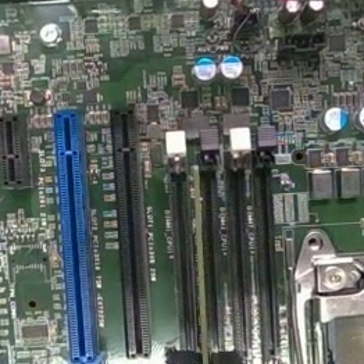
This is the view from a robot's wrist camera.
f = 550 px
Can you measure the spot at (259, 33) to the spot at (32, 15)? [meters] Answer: It's about 0.084 m.
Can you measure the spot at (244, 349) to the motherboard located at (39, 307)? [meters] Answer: It's about 0.079 m.
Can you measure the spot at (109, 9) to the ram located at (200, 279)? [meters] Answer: It's about 0.106 m.
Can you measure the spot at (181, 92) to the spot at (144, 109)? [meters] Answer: It's about 0.015 m.
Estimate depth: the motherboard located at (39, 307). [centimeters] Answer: Approximately 20.4 cm.
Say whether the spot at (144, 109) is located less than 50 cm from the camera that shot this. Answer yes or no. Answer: Yes.
